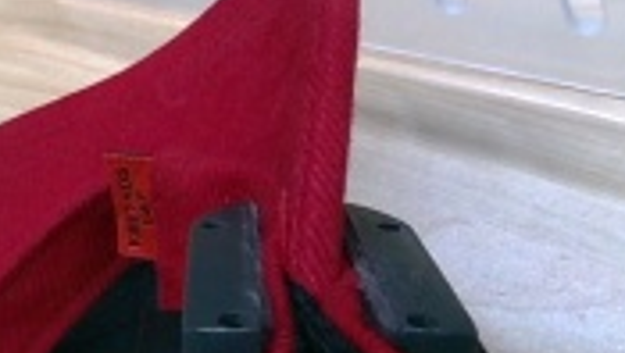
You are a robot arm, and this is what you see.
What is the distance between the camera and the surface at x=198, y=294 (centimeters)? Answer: roughly 8.9 centimeters
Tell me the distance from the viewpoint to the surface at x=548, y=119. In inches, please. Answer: roughly 9.3 inches
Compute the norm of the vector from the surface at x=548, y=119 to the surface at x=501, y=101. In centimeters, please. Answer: roughly 1.6 centimeters
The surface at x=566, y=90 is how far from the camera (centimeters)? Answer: roughly 24.0 centimeters
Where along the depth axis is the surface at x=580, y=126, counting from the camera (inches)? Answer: roughly 9.1 inches
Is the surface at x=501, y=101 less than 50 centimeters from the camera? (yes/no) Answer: yes
